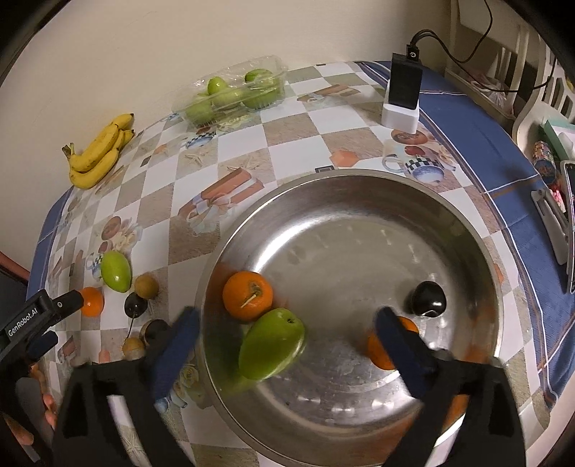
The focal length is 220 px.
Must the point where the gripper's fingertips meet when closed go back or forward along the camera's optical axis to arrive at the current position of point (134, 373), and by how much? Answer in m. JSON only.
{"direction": "back", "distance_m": 0.075}

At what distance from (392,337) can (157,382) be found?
9.8 cm

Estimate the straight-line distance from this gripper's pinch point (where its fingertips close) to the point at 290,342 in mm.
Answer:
24

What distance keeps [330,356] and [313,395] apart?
33mm

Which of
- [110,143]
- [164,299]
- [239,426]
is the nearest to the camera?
[239,426]

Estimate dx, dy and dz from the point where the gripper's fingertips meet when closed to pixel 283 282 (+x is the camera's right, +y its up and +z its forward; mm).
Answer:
(-4, 8, 46)

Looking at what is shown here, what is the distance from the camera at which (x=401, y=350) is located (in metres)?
0.07

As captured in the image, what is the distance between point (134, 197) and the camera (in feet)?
0.89

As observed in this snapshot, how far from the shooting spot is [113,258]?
19.1 centimetres

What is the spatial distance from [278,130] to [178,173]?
146mm

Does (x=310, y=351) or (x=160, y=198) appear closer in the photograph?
(x=310, y=351)

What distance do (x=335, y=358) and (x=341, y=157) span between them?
0.638 ft

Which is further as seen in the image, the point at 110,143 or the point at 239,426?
the point at 110,143

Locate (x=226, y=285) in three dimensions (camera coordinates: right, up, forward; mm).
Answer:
(-43, -28, 152)

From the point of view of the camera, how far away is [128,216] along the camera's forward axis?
0.26m

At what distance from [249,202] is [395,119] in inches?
8.10

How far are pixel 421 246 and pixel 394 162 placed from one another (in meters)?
0.10

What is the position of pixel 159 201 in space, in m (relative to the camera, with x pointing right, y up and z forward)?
(-0.166, 0.059, 0.249)

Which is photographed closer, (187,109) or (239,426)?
(239,426)

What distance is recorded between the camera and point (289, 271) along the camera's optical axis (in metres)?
0.18

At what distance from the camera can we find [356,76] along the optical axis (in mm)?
301

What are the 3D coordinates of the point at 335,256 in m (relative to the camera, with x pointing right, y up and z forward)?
(0.039, -0.007, 0.177)

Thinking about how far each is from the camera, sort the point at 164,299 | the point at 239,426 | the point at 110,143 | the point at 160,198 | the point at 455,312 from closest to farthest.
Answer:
the point at 239,426
the point at 455,312
the point at 164,299
the point at 160,198
the point at 110,143

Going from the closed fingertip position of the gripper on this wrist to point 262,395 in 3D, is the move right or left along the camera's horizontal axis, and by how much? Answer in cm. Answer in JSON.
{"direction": "left", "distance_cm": 1.9}

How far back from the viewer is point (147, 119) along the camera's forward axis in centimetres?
36.8

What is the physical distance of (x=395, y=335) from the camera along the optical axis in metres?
0.08

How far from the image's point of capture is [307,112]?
26.7 cm
